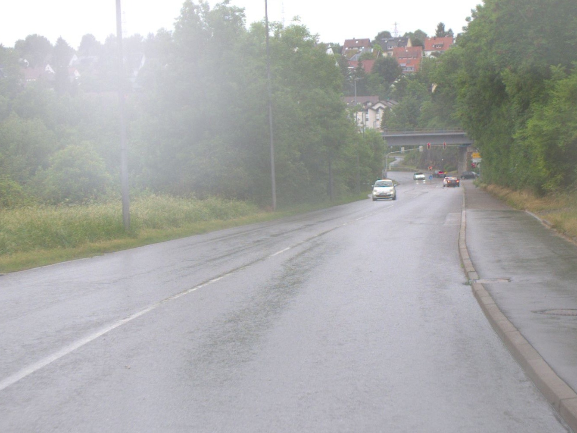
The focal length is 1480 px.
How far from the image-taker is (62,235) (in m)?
31.8

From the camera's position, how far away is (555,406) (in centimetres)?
997

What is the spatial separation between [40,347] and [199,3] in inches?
2200

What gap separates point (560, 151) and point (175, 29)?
71.2ft

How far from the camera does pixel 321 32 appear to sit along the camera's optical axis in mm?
79277

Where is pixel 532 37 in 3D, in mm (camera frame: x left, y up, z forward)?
(-9646, 7021, 58540)

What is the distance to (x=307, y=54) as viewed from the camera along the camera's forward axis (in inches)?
3047

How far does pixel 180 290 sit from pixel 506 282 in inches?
178

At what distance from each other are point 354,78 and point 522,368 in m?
68.0

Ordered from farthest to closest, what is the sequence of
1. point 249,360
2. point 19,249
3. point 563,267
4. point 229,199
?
point 229,199 > point 19,249 > point 563,267 > point 249,360

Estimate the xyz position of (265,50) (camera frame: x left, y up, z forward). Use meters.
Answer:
(1.06, 7.62, 68.33)

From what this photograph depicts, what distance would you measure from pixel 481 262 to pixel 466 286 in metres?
3.81

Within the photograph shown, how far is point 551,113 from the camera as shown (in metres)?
54.9

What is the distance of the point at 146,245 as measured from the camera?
35589 mm

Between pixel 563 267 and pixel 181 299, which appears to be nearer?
pixel 181 299

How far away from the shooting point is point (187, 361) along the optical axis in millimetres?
12350

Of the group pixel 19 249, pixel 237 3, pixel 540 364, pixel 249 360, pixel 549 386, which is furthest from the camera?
pixel 237 3

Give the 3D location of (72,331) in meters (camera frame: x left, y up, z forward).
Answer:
(2.19, -1.16, 14.87)

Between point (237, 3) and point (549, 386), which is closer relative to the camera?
point (549, 386)

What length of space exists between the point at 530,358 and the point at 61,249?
66.8 feet

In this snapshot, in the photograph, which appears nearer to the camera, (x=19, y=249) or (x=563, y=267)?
(x=563, y=267)

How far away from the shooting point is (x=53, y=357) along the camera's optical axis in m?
12.7

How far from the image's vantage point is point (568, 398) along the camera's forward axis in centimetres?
974
